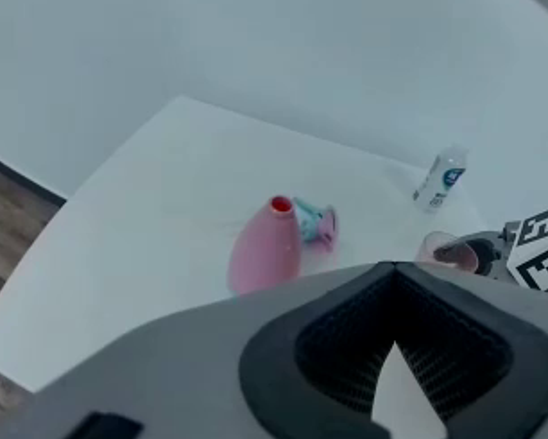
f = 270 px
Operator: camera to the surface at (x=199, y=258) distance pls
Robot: 39.6cm
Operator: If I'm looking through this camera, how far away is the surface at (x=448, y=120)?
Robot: 56.7cm
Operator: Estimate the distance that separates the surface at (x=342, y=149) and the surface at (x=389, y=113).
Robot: 15.3cm
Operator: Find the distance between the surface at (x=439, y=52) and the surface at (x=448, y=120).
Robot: 19.5cm
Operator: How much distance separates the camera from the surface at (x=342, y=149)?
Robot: 64.0cm
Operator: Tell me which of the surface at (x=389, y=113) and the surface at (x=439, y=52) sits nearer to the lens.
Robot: the surface at (x=439, y=52)
